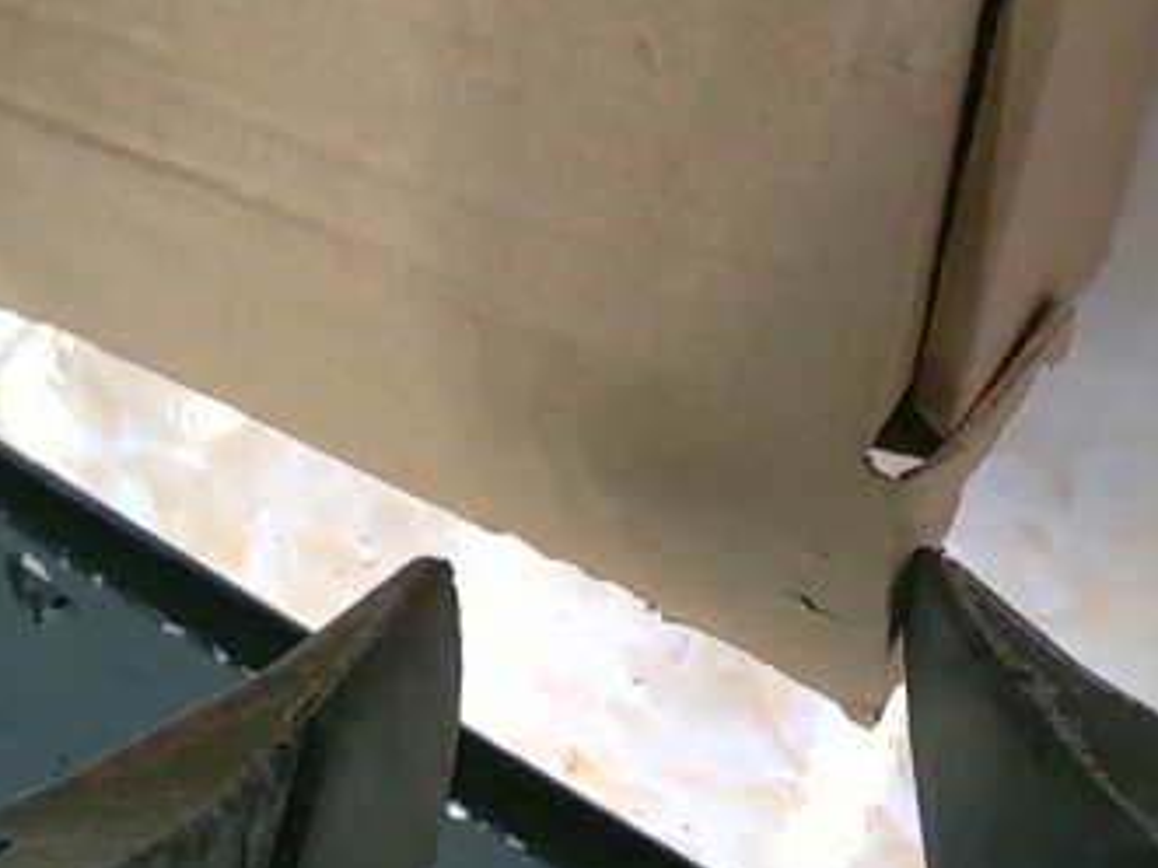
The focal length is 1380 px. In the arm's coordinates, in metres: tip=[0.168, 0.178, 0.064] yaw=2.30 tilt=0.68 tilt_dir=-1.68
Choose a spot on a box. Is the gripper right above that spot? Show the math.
Box: pixel (533, 15)
Going straight down, the gripper lands at: (691, 575)
Offset right in the picture ≈ -0.013 m
Offset up in the picture ≈ 0.059 m
Picture right, in the arm's axes = (cos(yaw), sin(yaw)) = (cos(2.30), sin(2.30)) = (-0.666, 0.746)
Picture up, in the arm's axes = (-sin(yaw), cos(yaw)) = (-0.746, -0.666)
Move = offset right · picture right + offset up · picture up = -0.013 · (-0.666, 0.746) + 0.059 · (-0.746, -0.666) = (-0.035, -0.049) m
New position = tip + move = (0.168, 0.178) + (-0.035, -0.049) = (0.133, 0.129) m
Distance to move = √((-0.035)² + (-0.049)²) = 0.060 m
Lined up (within 0.02 m)? 0.060 ≥ 0.02, so no
